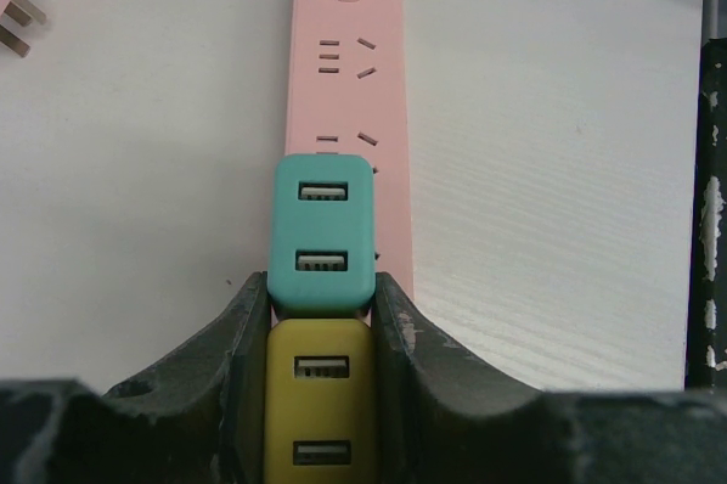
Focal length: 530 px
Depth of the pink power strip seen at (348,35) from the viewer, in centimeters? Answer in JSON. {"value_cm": 20.3}
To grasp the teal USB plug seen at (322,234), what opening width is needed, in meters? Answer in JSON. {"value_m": 0.025}
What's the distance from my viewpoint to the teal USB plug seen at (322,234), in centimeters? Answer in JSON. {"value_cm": 12.6}
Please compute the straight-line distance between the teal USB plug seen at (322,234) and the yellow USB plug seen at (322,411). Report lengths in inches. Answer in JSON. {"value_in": 1.6}
